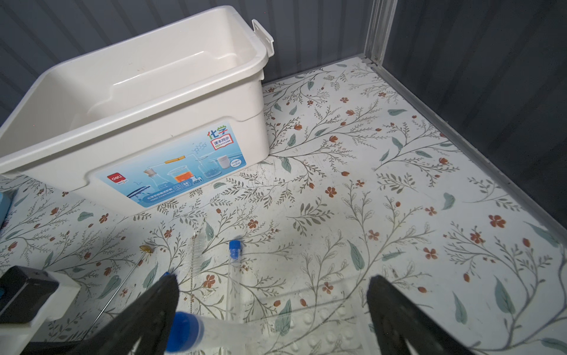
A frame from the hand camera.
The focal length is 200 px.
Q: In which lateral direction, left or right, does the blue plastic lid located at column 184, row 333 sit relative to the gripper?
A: For the blue plastic lid located at column 184, row 333, it's left.
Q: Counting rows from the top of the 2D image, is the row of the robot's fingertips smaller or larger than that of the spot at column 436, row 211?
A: The row number is larger for the robot's fingertips.
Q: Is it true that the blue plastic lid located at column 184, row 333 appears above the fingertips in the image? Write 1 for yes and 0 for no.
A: 0.
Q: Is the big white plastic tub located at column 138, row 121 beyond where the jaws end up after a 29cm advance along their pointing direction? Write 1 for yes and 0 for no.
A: 0
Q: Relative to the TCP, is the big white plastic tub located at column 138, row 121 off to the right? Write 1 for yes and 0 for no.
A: 0
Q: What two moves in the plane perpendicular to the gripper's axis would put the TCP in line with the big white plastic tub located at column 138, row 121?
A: The in-plane displacement from the gripper axis to the big white plastic tub located at column 138, row 121 amounts to 14.4cm to the left and 3.7cm up.
